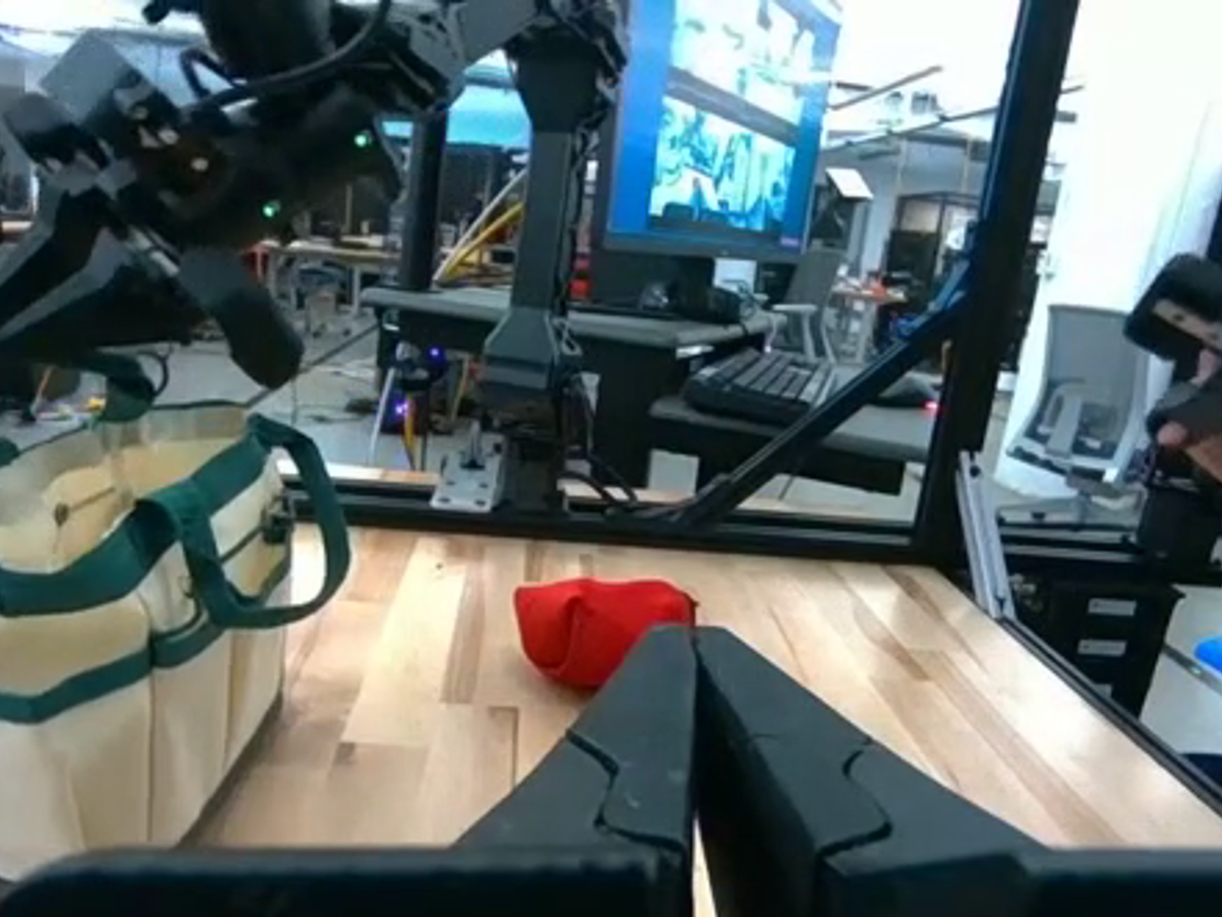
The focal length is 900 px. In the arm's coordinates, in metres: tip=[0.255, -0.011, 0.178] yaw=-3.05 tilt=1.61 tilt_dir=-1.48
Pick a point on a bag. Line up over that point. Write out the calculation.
Bag: pixel (112, 541)
Spot straight below the gripper: below the picture
Gap right in the picture ≈ -0.159 m
Gap up in the picture ≈ 0.161 m
Picture right, in the arm's axes = (cos(yaw), sin(yaw)) = (cos(-3.05), sin(-3.05)) = (-0.996, -0.091)
Picture up, in the arm's axes = (-sin(yaw), cos(yaw)) = (0.091, -0.996)
Move = gap right × picture right + gap up × picture up = -0.159 × (-0.996, -0.091) + 0.161 × (0.091, -0.996) = (0.173, -0.146) m
Goal = tip + move = (0.255, -0.011) + (0.173, -0.146) = (0.428, -0.157) m
Distance to move = √(0.173² + (-0.146)²) = 0.226 m
Lined up before moving (within 0.02 m)? 0.226 ≥ 0.02, so no
